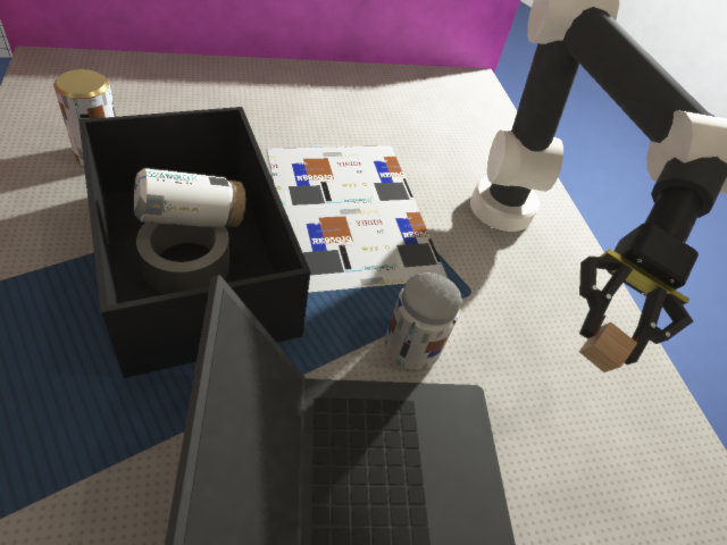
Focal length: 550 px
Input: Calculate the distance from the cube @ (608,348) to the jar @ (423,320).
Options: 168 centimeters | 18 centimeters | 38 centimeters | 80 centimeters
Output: 18 centimeters
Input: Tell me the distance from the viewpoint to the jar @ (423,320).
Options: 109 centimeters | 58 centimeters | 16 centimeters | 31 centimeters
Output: 58 centimeters
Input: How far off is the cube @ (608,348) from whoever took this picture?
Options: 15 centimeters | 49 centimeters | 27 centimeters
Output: 49 centimeters
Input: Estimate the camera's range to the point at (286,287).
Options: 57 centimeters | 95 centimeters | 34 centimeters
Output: 57 centimeters
